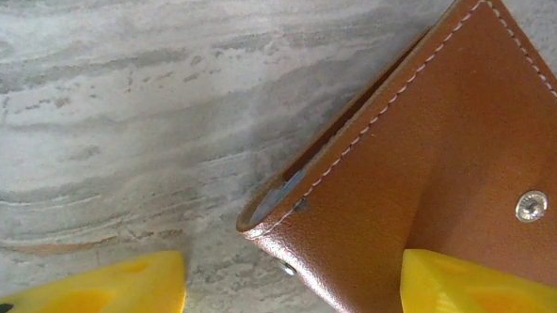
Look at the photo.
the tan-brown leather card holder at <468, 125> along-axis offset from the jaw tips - 0.008 metres.
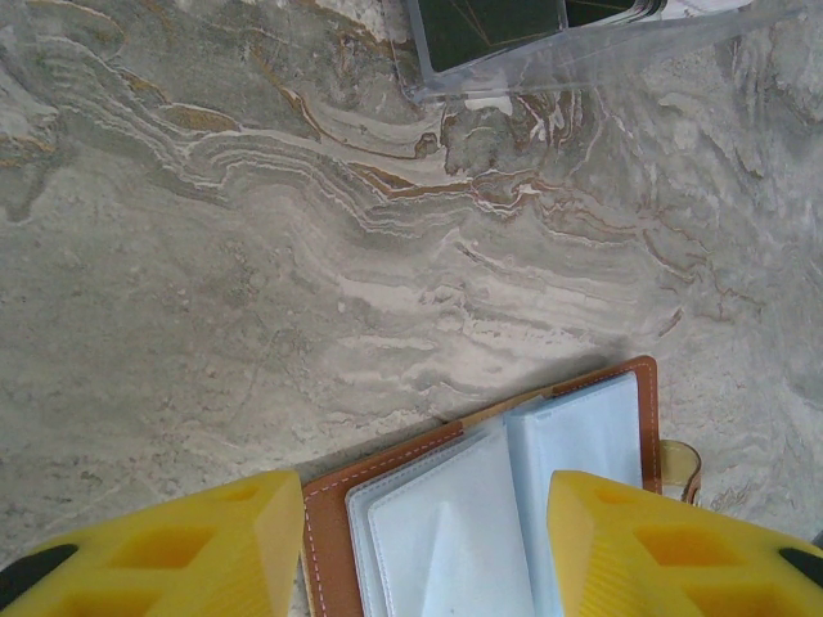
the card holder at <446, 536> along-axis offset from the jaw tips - 0.035 metres.
